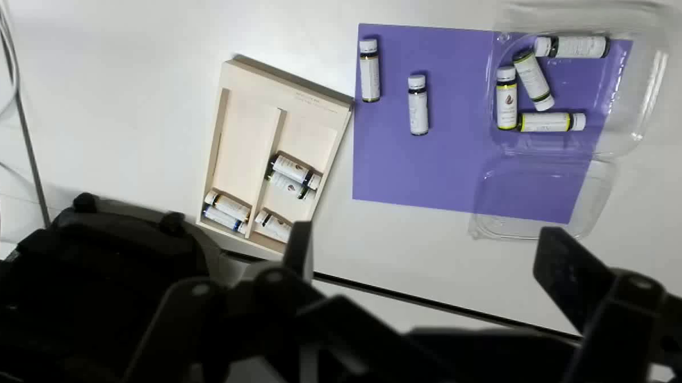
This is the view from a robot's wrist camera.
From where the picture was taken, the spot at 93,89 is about 64.1 cm away.
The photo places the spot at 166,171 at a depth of 69.2 cm.
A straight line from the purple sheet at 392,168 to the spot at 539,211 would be 22.7 cm long.
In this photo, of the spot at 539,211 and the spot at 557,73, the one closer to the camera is the spot at 557,73.
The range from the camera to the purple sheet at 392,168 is 61.8 cm.
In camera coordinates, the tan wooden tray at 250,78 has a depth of 57.0 cm.
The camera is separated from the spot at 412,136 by 58.8 cm.
